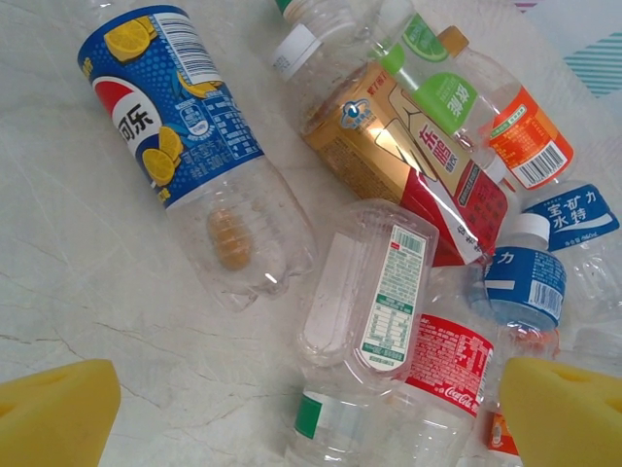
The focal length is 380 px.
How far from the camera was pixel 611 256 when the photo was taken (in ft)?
1.093

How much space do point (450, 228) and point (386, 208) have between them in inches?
2.07

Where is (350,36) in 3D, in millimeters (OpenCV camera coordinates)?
(28, -122, 233)

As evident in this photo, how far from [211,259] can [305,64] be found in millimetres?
124

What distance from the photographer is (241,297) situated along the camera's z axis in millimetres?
185

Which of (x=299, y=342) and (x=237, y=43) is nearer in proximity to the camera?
(x=299, y=342)

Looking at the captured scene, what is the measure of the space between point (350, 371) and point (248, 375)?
6.4 centimetres

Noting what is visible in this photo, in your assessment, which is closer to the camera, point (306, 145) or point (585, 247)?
point (306, 145)

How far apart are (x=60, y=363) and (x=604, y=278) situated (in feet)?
1.342

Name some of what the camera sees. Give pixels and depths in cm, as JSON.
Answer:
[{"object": "blue-labelled bottle", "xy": [186, 146], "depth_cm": 16.5}, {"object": "green label", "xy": [392, 300], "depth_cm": 20.5}]

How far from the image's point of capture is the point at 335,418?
0.653ft

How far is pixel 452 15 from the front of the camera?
36.5 centimetres

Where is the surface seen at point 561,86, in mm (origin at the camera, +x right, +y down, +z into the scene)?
(308, -179, 454)

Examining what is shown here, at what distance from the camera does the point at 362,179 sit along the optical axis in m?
0.237

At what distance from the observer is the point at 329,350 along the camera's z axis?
19.7 cm

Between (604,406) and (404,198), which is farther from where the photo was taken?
(404,198)

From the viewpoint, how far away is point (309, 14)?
231 mm

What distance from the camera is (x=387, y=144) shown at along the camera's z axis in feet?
0.719
